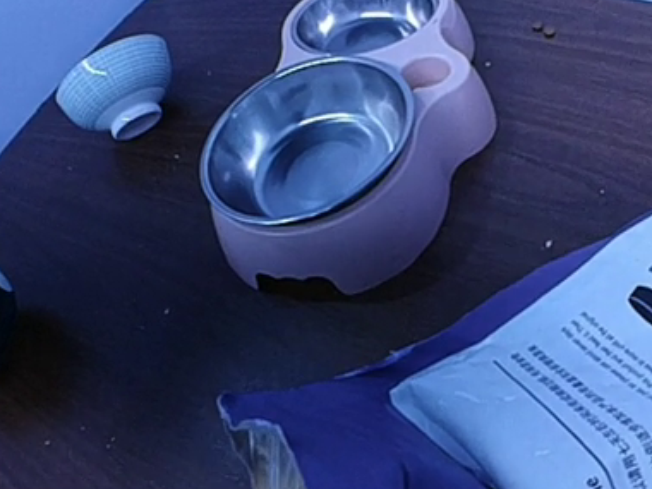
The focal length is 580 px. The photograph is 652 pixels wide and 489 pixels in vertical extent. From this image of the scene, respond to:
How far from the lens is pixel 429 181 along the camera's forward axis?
349 millimetres

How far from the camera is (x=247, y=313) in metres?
0.365

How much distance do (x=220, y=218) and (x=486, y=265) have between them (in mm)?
162

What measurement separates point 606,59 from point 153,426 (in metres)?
0.421

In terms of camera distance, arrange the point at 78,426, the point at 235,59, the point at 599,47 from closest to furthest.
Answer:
the point at 78,426 → the point at 599,47 → the point at 235,59

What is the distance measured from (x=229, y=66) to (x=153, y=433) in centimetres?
35.3

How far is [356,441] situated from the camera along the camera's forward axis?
109 millimetres

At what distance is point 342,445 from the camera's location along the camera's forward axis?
0.107 metres

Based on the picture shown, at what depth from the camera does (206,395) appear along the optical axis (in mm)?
339

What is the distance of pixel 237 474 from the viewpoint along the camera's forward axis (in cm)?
30.4

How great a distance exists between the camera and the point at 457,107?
1.184ft

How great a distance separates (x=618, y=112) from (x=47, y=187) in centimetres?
50.4

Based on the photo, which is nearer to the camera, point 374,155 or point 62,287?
point 374,155

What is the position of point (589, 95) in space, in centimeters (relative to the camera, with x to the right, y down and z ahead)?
(19.0, -11.1, 38.6)

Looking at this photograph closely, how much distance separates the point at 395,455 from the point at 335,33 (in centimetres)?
43.4

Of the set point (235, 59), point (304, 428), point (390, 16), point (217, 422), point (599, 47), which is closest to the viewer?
point (304, 428)

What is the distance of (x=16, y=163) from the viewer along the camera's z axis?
1.877 feet

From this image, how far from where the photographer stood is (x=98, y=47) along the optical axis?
681mm

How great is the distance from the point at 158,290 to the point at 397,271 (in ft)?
0.557

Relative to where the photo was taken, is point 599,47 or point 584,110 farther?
point 599,47

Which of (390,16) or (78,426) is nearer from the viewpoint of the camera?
(78,426)

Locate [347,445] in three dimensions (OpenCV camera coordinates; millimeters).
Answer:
(4, 39, 108)

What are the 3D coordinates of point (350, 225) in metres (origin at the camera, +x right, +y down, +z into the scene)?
(0.014, -0.010, 0.321)
